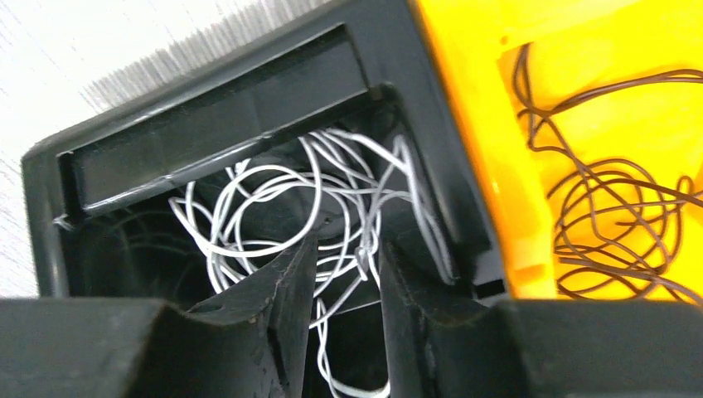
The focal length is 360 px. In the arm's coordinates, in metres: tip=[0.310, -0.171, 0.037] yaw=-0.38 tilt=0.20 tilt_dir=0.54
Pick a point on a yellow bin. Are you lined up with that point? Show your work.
Yellow bin: pixel (606, 41)
Where the gripper would land: (341, 210)
Offset right in the picture ≈ 0.094 m
Offset up in the picture ≈ 0.071 m
Picture right, in the arm's axes = (cos(yaw), sin(yaw)) = (cos(-0.38), sin(-0.38)) = (0.929, -0.371)
Picture up, in the arm's axes = (-sin(yaw), cos(yaw)) = (0.371, 0.929)
Move = offset right × picture right + offset up × picture up = 0.094 × (0.929, -0.371) + 0.071 × (0.371, 0.929) = (0.114, 0.031) m
New position = tip + move = (0.310, -0.171) + (0.114, 0.031) = (0.424, -0.140) m
Length of the move = √(0.114² + 0.031²) = 0.118 m
Lined up (within 0.02 m)? 0.118 ≥ 0.02, so no
